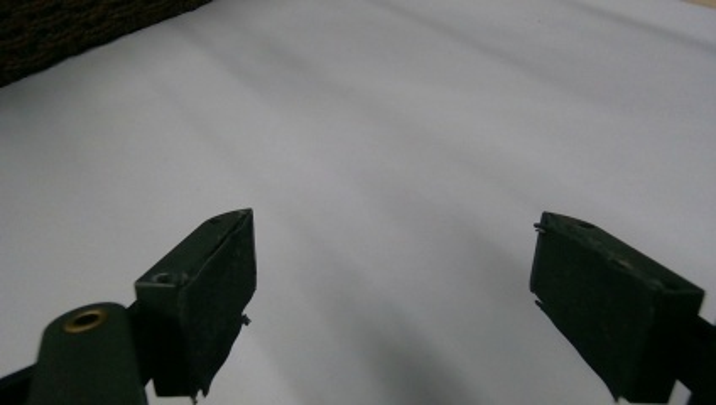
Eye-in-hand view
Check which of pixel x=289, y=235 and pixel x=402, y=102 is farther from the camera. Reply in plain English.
Pixel x=402, y=102, by depth.

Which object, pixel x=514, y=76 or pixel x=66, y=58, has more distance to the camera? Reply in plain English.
It's pixel x=66, y=58.

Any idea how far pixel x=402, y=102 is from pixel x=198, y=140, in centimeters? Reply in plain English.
13.1 cm

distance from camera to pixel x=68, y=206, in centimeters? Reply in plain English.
It's 20.5 cm away.

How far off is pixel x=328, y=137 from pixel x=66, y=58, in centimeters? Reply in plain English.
Approximately 23.9 cm.

